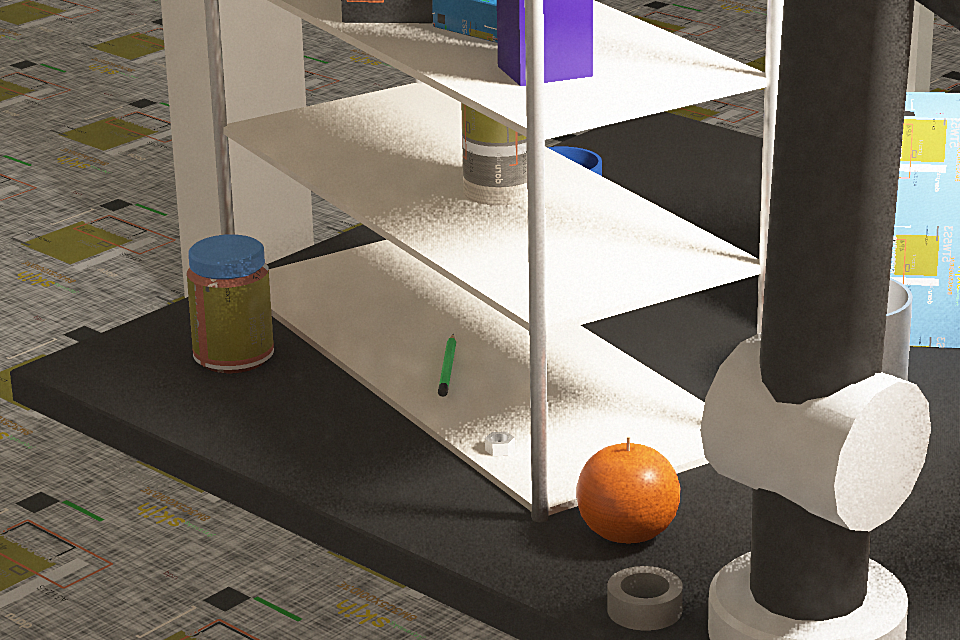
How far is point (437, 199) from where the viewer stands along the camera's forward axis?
5.936 feet

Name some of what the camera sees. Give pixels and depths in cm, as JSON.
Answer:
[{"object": "pencil", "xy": [447, 366], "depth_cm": 184.7}]

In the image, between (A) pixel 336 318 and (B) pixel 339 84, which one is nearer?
(A) pixel 336 318

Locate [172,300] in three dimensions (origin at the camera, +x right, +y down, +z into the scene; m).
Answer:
(-0.456, -0.029, 3.483)

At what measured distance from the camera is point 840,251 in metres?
1.358

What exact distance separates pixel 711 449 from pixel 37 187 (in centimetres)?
263.7

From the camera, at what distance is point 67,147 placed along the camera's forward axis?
4.087 metres

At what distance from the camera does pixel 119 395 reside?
184.3 centimetres

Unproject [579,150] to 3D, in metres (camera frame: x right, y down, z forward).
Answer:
(0.089, -0.151, 2.090)

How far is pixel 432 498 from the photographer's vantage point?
5.517ft

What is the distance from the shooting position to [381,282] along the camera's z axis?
2.017m

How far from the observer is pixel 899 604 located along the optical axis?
147.2 centimetres

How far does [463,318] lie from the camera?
6.386 feet

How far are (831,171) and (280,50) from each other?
6.629 feet

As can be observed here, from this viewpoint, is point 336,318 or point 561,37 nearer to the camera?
point 561,37

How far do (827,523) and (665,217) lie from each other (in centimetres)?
40.0

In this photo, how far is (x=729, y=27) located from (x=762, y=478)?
10.783 feet

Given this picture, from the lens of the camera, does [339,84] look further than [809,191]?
Yes
